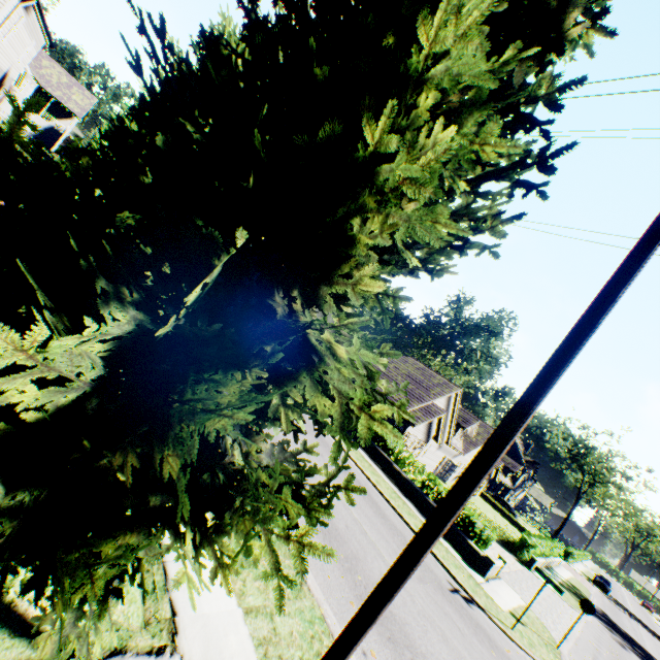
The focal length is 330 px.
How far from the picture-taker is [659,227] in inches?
142

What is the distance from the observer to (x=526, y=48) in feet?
12.4

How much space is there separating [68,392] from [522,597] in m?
22.2

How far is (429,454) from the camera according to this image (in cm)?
3044

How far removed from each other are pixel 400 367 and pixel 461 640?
21.3 metres

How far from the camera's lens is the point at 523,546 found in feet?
80.4

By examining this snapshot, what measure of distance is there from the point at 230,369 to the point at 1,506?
1.96 metres

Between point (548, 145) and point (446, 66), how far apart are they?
184cm

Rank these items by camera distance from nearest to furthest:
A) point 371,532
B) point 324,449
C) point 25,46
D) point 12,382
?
point 12,382
point 371,532
point 324,449
point 25,46

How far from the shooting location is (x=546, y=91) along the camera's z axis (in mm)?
3207

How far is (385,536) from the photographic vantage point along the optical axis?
1166 centimetres

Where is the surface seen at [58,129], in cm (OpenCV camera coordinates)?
(-4022, -2969, 4884)

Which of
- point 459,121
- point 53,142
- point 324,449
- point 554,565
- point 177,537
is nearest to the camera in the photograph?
point 177,537

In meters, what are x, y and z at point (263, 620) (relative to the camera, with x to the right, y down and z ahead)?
(-1.07, 4.66, 5.29)

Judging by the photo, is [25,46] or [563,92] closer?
[563,92]

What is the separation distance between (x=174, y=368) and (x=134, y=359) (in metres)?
0.43

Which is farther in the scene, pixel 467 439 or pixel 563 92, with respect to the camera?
pixel 467 439

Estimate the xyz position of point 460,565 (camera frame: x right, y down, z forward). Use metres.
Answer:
(5.58, 10.07, 14.11)

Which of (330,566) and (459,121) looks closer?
(459,121)

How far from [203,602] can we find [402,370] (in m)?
25.6

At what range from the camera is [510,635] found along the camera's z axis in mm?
11312

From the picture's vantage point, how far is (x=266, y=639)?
503cm

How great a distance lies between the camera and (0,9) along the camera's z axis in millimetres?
14219
